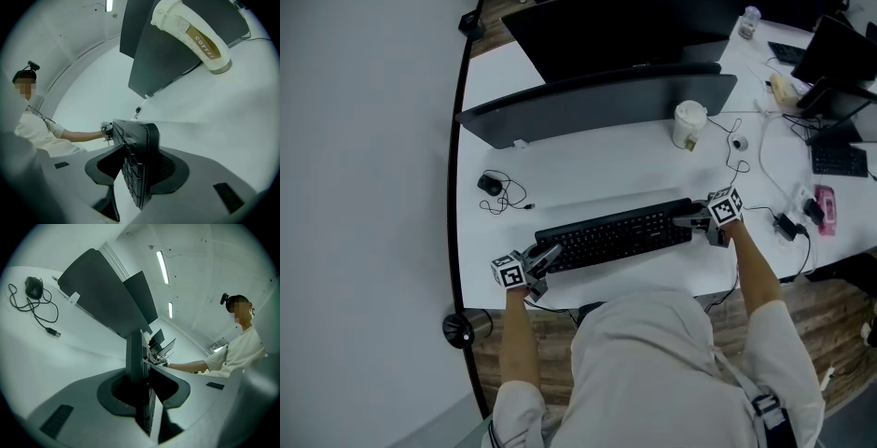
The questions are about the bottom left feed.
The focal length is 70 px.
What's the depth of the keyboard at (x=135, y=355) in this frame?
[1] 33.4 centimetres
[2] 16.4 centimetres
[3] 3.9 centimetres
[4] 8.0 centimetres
4

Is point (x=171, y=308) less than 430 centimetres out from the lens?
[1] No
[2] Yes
2

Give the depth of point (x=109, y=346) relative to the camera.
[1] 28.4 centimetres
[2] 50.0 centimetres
1

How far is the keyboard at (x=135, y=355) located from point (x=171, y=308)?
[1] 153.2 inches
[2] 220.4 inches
1

